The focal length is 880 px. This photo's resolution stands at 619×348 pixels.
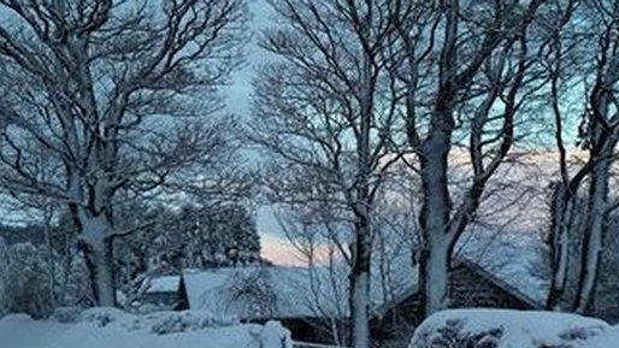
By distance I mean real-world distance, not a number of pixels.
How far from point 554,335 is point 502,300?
29203 mm

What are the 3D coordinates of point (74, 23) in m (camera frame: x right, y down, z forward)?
(-5.96, -3.83, 23.07)

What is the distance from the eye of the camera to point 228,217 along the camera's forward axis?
26152mm

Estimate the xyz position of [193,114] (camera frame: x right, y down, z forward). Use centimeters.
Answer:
(-313, -160, 2432)

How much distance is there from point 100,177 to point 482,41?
11.5 m

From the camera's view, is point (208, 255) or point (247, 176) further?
point (208, 255)

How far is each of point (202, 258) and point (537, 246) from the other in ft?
113

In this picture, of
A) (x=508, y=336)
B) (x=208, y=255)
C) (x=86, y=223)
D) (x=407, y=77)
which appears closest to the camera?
(x=508, y=336)

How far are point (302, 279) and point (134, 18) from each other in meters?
18.4

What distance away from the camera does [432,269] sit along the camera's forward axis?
1741 cm

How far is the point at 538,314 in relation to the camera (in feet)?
24.5

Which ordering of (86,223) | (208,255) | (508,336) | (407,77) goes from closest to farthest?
(508,336) < (407,77) < (86,223) < (208,255)

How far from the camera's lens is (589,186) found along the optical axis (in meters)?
18.7

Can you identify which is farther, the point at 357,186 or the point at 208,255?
the point at 208,255

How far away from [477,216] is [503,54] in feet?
18.7

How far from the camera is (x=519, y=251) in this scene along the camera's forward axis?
121 feet

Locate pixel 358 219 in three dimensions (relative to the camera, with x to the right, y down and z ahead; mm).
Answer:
(1184, 1107, 21329)

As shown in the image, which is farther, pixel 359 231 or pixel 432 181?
pixel 359 231

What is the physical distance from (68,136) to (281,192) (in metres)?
5.90

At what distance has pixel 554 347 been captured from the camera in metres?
6.76

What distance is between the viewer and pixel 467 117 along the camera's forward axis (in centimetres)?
1880

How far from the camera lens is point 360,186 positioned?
2137 centimetres

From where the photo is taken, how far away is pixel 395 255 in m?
37.5
